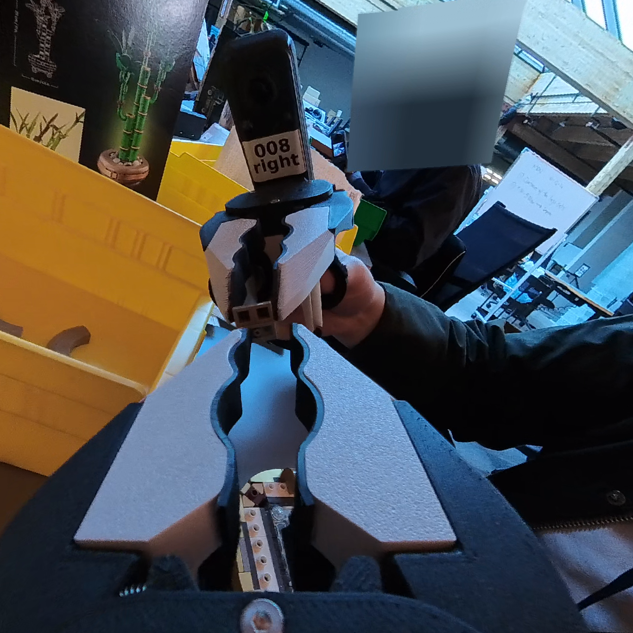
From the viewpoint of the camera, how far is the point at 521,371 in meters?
0.417

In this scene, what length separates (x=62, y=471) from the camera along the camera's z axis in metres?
0.067

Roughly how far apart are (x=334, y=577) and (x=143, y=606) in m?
0.170

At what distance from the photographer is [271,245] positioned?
248 millimetres

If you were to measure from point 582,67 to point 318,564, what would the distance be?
682.1 centimetres

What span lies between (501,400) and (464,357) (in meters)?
0.062

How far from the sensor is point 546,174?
3.686 metres

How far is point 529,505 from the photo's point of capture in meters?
0.371

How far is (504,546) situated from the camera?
62 millimetres

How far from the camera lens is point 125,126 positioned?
40.8 cm

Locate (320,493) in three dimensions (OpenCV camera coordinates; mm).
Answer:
(1, 34, 68)

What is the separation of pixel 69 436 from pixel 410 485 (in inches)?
6.47

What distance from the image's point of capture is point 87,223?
309mm

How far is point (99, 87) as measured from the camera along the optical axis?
36.6cm

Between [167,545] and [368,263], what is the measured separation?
2.883 ft

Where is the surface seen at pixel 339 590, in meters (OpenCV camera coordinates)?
(0.004, 0.042, 0.053)

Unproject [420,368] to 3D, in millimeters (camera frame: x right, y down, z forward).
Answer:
(105, 57, 396)

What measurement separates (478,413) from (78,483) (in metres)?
0.431
